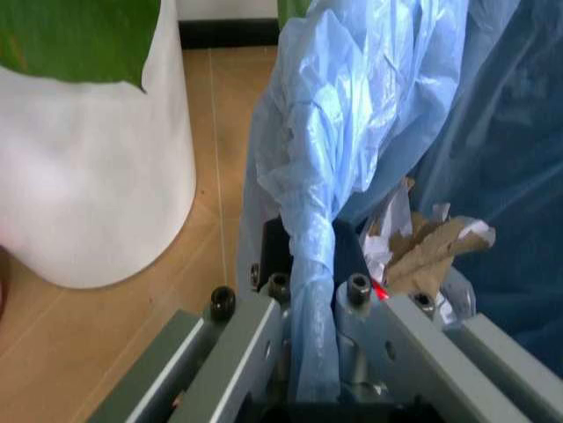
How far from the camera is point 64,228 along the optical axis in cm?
38.4

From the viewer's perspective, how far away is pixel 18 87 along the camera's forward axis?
25.2cm

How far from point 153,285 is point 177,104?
0.811 ft

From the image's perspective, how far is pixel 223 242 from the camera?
56.4 centimetres

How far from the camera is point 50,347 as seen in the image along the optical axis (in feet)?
1.50

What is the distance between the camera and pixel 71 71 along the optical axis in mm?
187

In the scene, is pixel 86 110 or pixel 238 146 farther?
pixel 238 146

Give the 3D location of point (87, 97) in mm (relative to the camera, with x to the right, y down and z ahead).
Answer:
(-196, -87, 289)

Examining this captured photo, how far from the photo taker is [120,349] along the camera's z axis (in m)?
0.47

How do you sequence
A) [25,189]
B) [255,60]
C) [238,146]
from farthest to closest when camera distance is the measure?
[255,60], [238,146], [25,189]

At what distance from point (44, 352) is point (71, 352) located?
4.1 cm

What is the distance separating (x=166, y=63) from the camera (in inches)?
14.65

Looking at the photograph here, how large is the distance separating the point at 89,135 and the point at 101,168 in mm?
43

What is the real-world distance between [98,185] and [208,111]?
385 mm

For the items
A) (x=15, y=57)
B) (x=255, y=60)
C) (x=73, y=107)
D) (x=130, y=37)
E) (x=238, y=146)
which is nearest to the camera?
(x=15, y=57)

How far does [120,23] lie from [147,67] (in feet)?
0.50

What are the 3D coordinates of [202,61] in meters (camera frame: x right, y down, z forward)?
(-0.211, -0.309, 0.785)

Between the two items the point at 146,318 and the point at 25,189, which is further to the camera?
the point at 146,318

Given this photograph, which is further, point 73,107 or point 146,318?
point 146,318

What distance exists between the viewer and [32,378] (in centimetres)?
43.6

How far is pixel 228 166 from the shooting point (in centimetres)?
64.3

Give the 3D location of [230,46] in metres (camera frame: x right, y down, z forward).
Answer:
(-0.142, -0.353, 0.816)

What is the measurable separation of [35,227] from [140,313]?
18.3 cm
